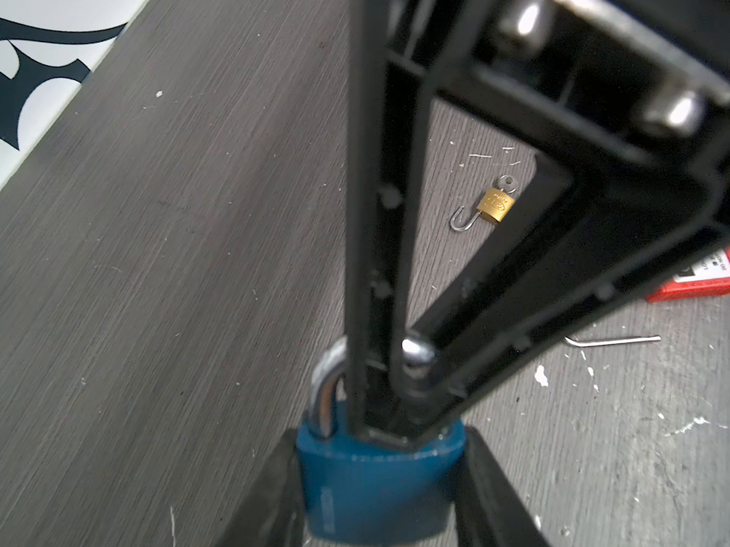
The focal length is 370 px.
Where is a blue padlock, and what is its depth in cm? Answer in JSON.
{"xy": [380, 495], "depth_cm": 8.2}
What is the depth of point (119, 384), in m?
0.267
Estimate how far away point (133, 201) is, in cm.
33.3
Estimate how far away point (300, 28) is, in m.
0.385
